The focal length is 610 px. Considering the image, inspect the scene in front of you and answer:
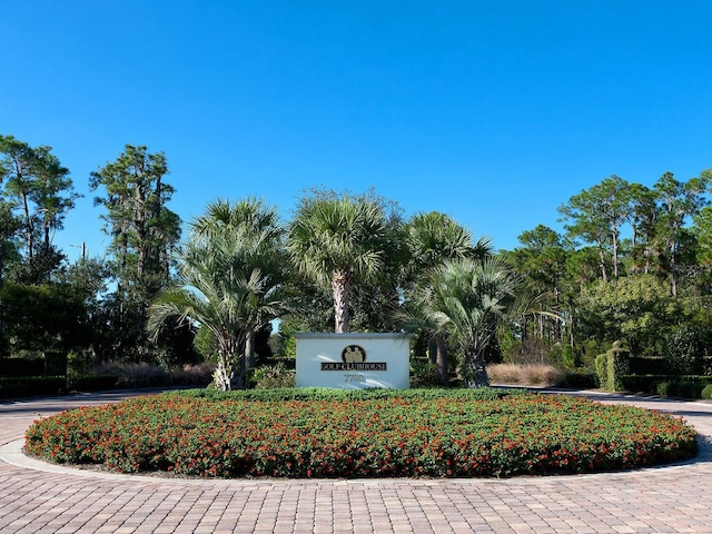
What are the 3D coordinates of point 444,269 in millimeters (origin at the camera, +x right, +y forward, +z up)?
(2235, 15414, -70)

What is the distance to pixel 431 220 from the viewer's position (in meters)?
19.6

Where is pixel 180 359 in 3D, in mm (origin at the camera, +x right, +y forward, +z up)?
(-9155, 31875, -4854)

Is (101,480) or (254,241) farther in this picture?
(254,241)

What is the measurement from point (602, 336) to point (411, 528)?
2768 centimetres

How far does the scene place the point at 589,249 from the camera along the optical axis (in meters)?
44.9

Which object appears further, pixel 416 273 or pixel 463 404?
pixel 416 273

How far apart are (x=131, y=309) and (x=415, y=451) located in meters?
27.3

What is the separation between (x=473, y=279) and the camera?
14.7m

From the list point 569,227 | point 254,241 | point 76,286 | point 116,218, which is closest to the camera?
point 254,241

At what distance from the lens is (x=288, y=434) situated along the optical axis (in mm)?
7352

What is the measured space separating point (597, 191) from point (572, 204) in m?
2.96

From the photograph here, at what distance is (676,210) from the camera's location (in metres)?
40.3

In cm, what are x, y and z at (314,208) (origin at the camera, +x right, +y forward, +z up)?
(-120, 1753, 168)

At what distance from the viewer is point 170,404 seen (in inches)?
425

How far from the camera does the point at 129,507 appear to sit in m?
5.65

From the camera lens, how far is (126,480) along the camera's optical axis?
6.86m

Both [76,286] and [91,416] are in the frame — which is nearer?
[91,416]

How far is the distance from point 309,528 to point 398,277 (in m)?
16.1

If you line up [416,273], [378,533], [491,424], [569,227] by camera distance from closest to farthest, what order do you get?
1. [378,533]
2. [491,424]
3. [416,273]
4. [569,227]

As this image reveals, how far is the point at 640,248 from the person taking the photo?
3931 centimetres

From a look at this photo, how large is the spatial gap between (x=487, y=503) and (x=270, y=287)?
32.8 feet

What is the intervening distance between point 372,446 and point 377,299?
648 inches
